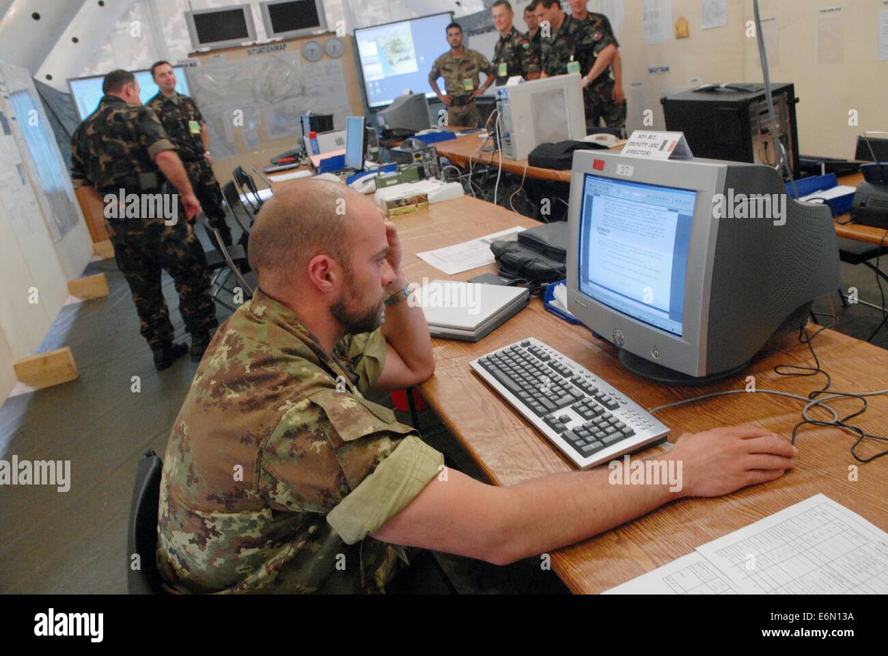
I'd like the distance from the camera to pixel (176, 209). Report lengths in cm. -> 366.7
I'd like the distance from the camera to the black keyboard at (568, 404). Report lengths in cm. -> 142.4
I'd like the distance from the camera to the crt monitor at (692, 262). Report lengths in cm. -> 133.0
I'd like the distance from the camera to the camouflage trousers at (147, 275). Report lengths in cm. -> 371.9
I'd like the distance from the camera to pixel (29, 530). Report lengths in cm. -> 258.8
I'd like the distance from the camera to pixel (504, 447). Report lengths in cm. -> 139.6
